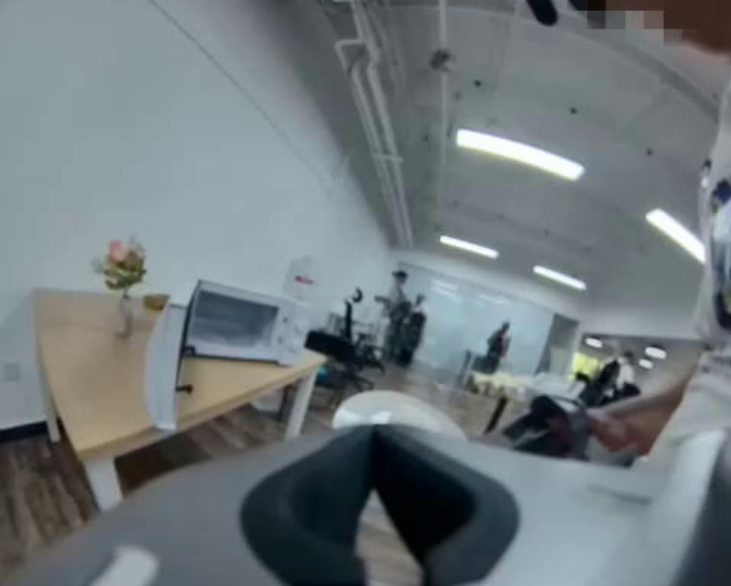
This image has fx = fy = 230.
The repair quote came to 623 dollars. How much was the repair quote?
623 dollars
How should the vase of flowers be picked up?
Gently, upright, by the vase
How far away does the point at 396,188 sit from the point where this was shot (metres)? Number only.
3.2
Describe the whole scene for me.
A large indoor room with white walls, a wood-look floor and long ceiling lights is seen at a tilt. On the left, a light wooden table holds an open microwave and a vase of flowers. Office chairs and several people or figures are in the background, and part of a person is visible at the right edge.
Can you tell how far the point at 580,273 is from the camera (metres)? Number only.
4.4
If I'm looking through this camera, how far away is the microwave seen at 233,322 (metres)? Number only.
0.9
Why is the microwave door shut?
The microwave door isn't shut; it is hanging wide open.
